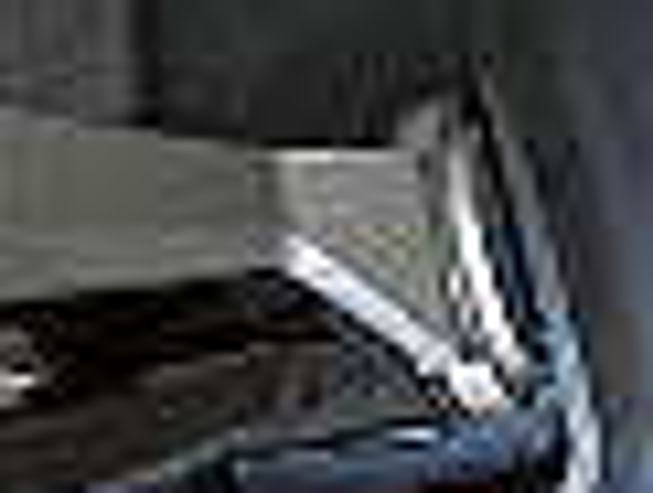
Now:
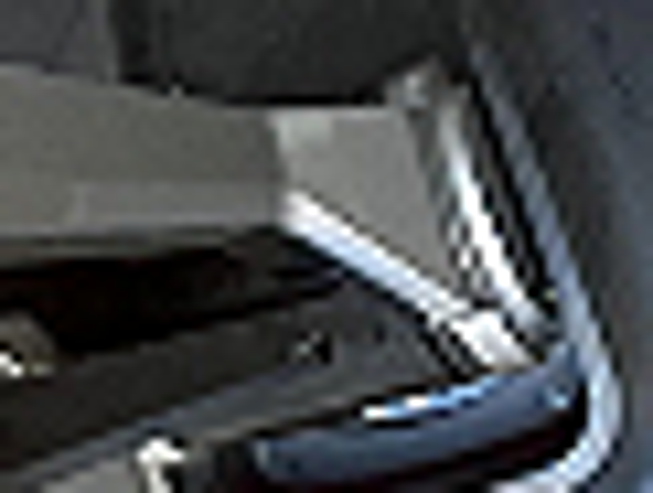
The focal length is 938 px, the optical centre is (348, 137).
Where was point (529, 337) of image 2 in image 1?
[518, 388]
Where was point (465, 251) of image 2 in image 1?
[463, 301]
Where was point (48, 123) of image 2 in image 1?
[58, 170]
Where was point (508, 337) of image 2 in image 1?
[497, 389]
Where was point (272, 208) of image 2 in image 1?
[273, 252]
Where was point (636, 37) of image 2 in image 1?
out of view
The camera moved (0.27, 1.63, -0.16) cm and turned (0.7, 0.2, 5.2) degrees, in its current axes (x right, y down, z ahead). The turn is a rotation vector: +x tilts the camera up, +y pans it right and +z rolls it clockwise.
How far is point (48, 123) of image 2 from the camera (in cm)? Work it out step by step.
Same point in image 1: (58, 170)
Lens distortion: small
Corrected for the turn = (58, 170) rotated by (-0.7, -0.2, -5.2) degrees = (59, 208)
Disparity in y = 208 - 123 = 85 px
Pixels from centre = 208 - 137 = 71 px
Depth = (focal length * move down - pixels from centre * move ahead) / disparity = (938 * 1.63 - 71 * (-0.16)) / 85 = (1528.94 - (-11.36)) / 85 = 1540.3 / 85 = 18.1 cm
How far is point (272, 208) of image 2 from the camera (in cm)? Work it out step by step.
Same point in image 1: (273, 252)
Lens distortion: small
Corrected for the turn = (273, 252) rotated by (-0.7, -0.2, -5.2) degrees = (281, 270)
Disparity in y = 270 - 208 = 62 px
Pixels from centre = 270 - 137 = 133 px
Depth = (focal length * move down - pixels from centre * move ahead) / disparity = (938 * 1.63 - 133 * (-0.16)) / 62 = (1528.94 - (-21.28)) / 62 = 1550.22 / 62 = 25.0 cm
